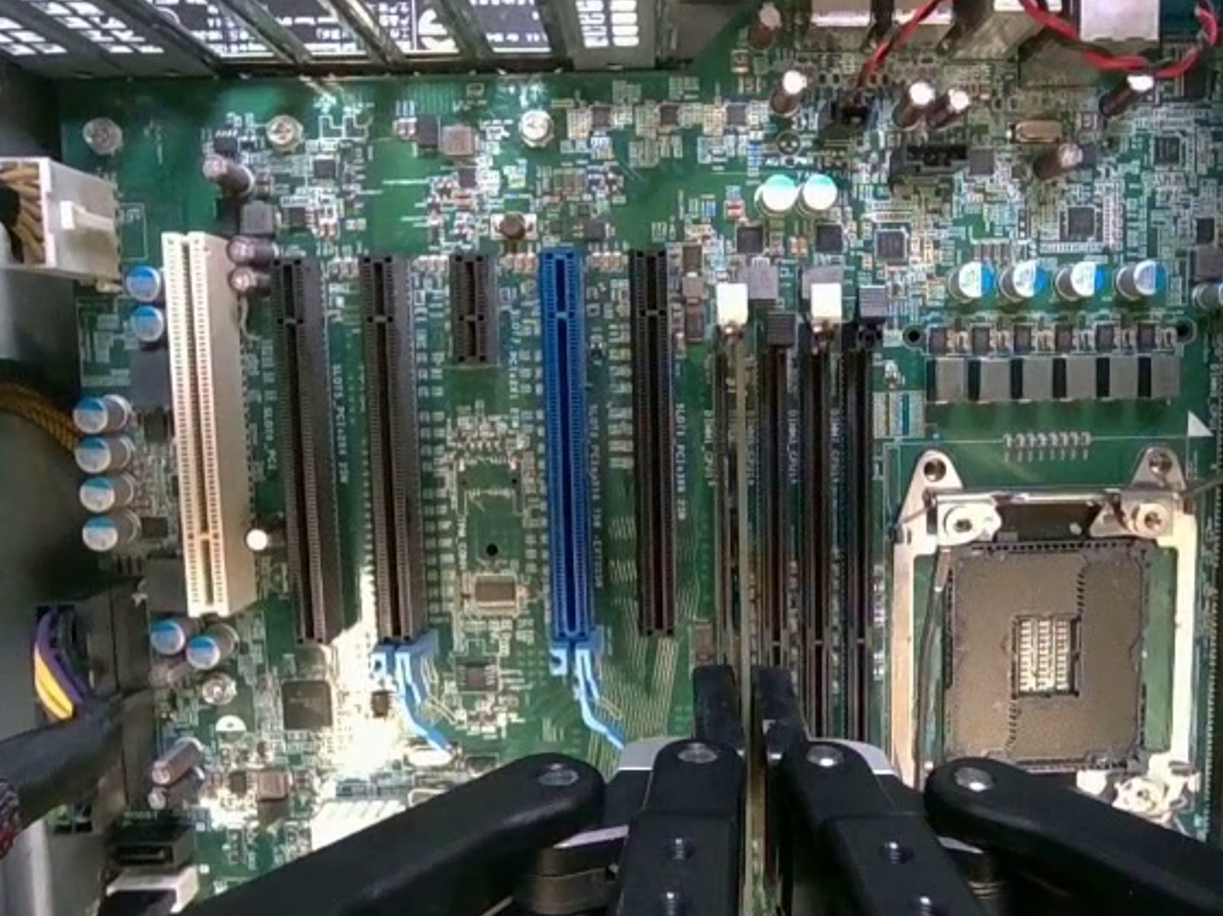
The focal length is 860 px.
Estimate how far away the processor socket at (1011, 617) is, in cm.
22.0
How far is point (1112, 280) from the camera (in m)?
0.206
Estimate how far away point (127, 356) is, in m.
0.201
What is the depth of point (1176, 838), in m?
0.089
